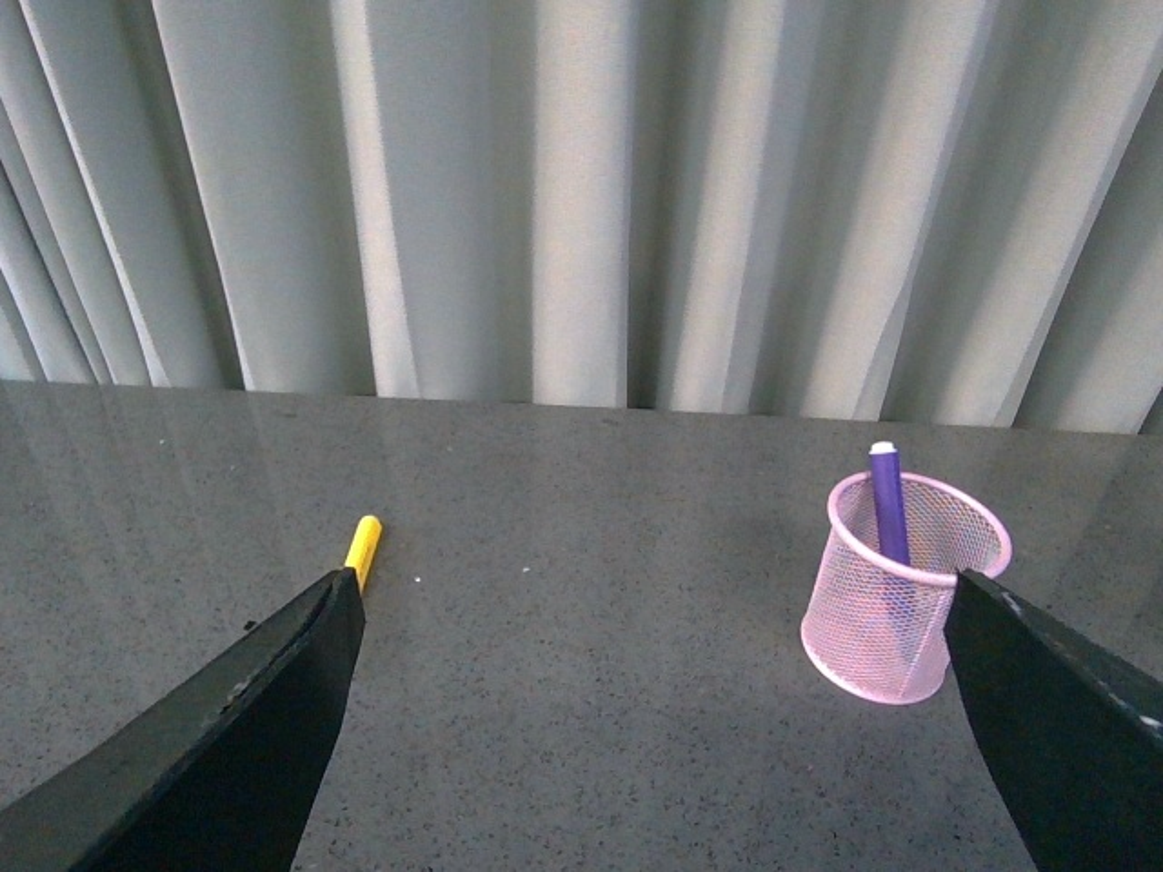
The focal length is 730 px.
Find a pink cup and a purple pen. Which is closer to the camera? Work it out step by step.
Pink cup: pixel (904, 589), depth ≈ 34.9 cm
Purple pen: pixel (889, 507), depth ≈ 39.7 cm
Depths: 34.9 < 39.7
Answer: pink cup
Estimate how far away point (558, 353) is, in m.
0.65
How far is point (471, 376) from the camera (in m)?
0.67
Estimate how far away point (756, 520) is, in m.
0.53
